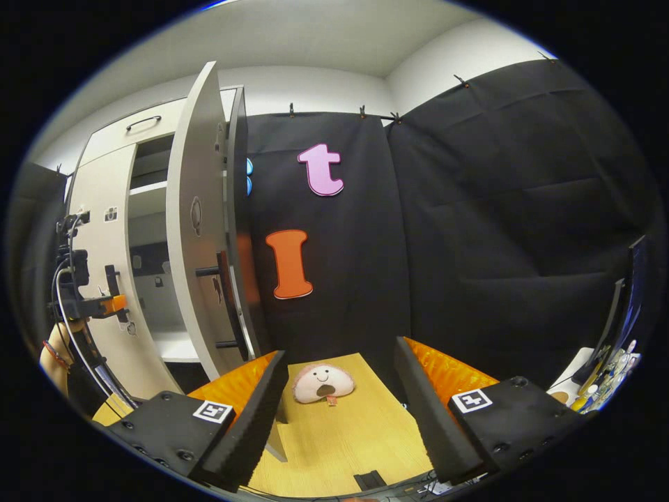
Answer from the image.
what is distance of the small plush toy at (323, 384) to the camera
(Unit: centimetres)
30.3cm
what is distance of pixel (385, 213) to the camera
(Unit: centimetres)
61.4cm
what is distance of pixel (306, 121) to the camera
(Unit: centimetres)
54.7cm
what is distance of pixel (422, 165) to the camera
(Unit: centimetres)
60.4cm
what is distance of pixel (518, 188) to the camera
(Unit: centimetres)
40.5cm
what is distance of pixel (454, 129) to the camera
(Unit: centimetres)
51.7cm
